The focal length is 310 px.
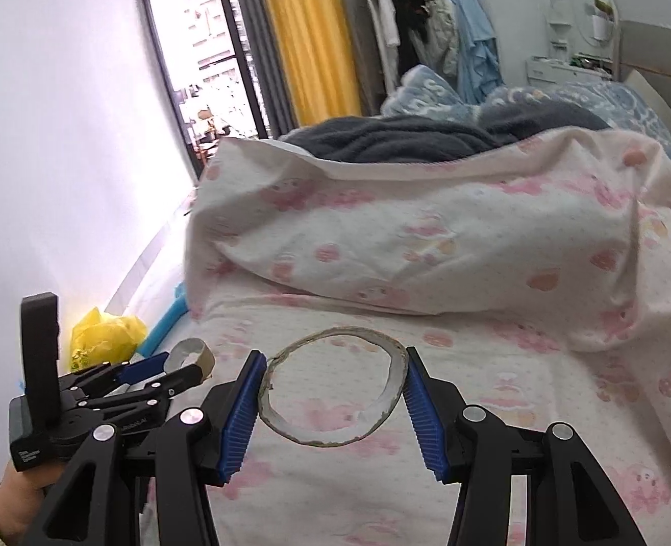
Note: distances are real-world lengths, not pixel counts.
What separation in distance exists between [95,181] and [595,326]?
5.655 ft

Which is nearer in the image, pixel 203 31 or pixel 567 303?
pixel 567 303

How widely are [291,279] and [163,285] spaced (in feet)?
4.041

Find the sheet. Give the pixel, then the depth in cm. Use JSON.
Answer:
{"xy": [537, 388], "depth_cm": 20.9}

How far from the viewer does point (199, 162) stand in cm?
224.0

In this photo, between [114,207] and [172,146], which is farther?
[172,146]

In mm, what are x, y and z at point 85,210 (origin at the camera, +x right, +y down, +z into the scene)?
(-1112, -280, 1049)

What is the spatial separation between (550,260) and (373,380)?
7.36 inches

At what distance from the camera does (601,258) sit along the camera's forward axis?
0.198 m

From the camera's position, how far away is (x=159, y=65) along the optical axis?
1688 millimetres

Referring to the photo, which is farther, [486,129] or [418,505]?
[486,129]

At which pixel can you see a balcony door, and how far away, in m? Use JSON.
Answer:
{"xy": [211, 56], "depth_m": 2.357}

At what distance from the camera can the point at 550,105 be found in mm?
287

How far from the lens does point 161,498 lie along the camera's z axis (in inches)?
1.77

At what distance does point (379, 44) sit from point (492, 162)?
1.614 metres

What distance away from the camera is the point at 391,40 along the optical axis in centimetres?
131.6

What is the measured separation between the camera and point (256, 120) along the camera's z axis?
2.069m

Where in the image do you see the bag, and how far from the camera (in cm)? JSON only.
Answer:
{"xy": [106, 334], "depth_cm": 87.1}

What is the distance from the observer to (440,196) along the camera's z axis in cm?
28.3

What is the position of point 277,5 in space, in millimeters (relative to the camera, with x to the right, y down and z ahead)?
(-335, -1573, 1325)
